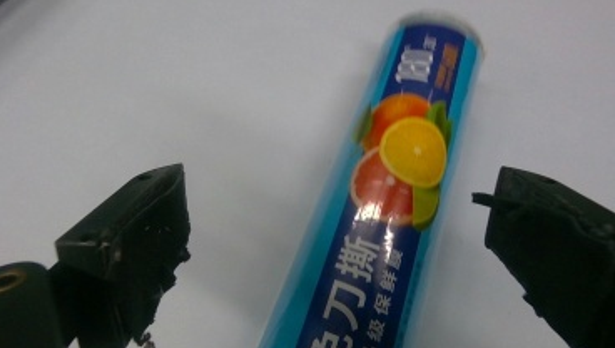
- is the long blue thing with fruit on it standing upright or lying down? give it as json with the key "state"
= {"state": "lying down"}
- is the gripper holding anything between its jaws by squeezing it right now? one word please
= no
- Give the depth of the spot at pixel 259,248 relative to the camera. I need it in mm. No need to be exact.
= 196
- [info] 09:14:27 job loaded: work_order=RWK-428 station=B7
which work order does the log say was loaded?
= the work order loaded was RWK-428.
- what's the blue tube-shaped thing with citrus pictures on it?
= it looks like a packaged roll of cling film.
